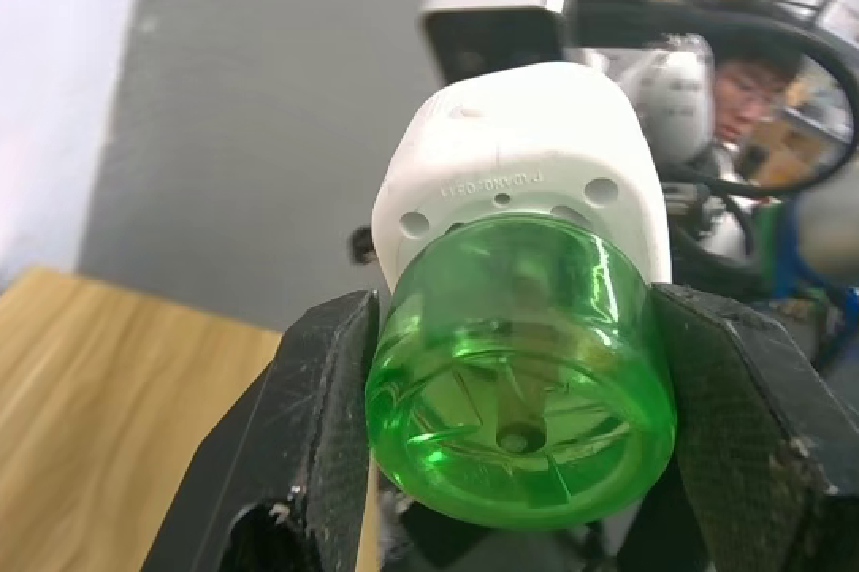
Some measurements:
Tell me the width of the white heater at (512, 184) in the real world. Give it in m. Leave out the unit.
0.039

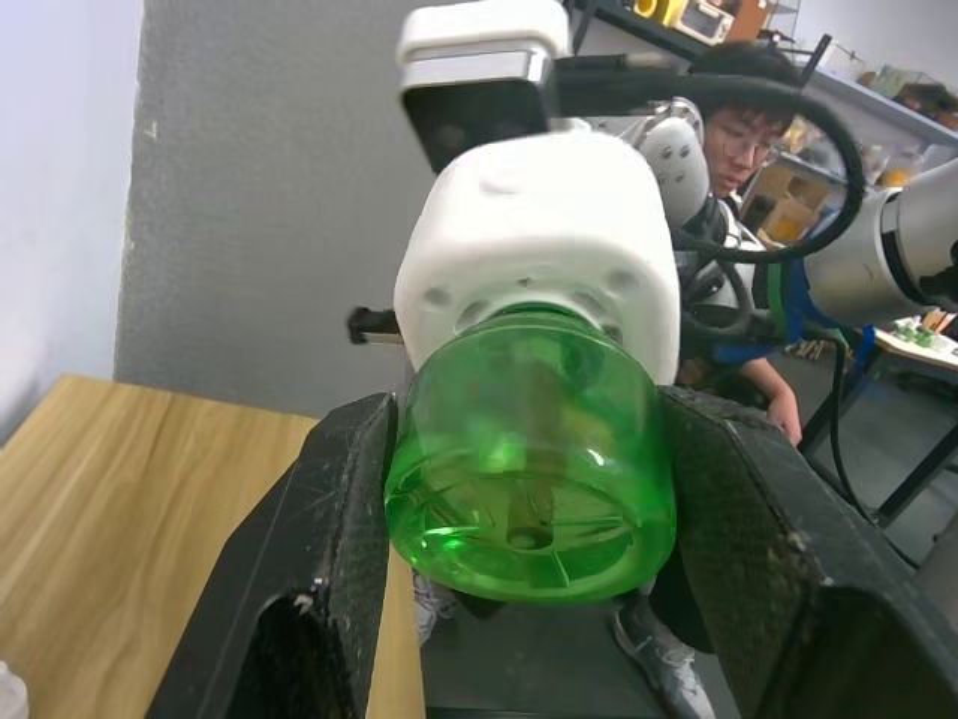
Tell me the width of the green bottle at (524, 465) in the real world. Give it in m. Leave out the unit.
0.041

